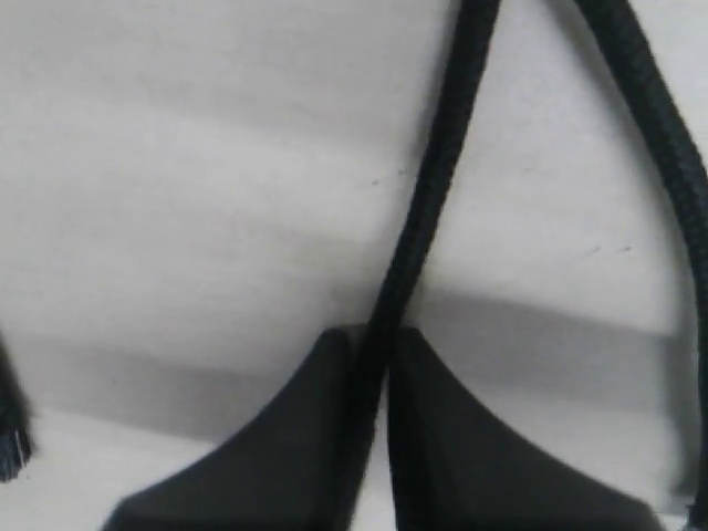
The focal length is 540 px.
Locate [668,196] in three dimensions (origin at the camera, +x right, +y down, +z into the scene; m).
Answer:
(0.060, -0.009, 0.105)

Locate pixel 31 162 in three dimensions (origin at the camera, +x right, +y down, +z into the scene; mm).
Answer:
(-65, -16, 111)

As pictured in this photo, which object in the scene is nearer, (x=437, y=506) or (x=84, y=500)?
(x=437, y=506)

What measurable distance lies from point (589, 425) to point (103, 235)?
0.12 meters

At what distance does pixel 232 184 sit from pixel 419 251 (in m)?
0.04

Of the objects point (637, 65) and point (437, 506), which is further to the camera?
point (637, 65)

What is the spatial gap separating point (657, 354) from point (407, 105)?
0.08 metres

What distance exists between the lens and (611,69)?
0.313 feet

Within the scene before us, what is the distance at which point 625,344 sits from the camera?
11.9 centimetres

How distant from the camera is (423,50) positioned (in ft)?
0.32

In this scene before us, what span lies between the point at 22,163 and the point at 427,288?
8.7 cm

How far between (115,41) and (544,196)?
8.6 cm

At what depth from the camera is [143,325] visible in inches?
4.88

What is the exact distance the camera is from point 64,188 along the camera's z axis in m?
0.11

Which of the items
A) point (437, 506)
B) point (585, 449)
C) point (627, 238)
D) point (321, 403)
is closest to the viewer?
point (437, 506)

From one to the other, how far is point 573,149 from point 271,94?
5.8cm

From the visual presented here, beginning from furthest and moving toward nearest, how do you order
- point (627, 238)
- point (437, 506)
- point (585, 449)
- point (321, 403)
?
1. point (585, 449)
2. point (627, 238)
3. point (321, 403)
4. point (437, 506)

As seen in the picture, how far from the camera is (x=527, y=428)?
129 mm

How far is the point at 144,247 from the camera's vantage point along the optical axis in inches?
4.58

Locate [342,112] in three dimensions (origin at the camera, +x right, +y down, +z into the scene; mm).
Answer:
(-2, -25, 103)

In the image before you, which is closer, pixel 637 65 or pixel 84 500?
pixel 637 65

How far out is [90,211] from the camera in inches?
4.49

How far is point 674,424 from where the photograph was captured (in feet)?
0.41
